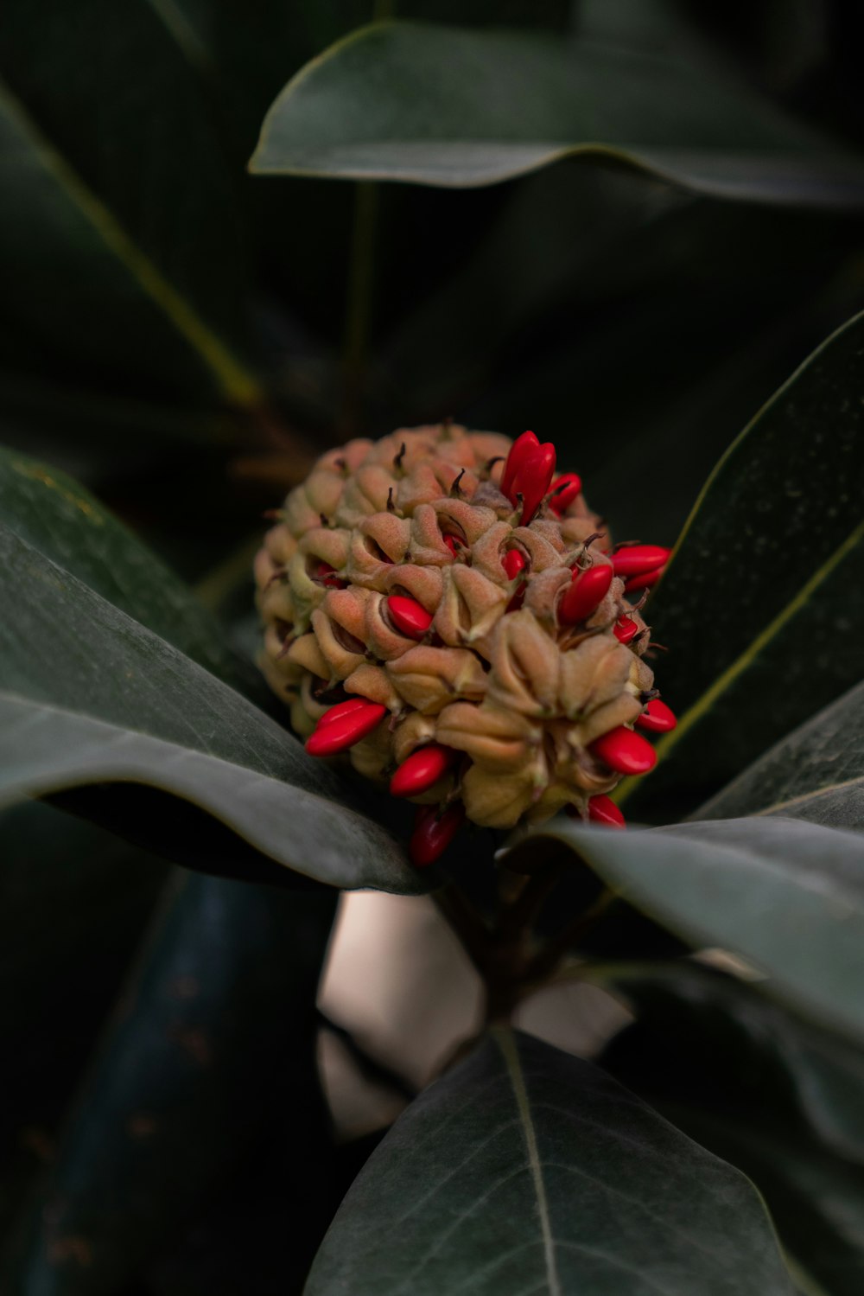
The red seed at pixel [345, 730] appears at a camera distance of 0.228 meters.
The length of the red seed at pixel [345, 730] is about 0.012 meters.
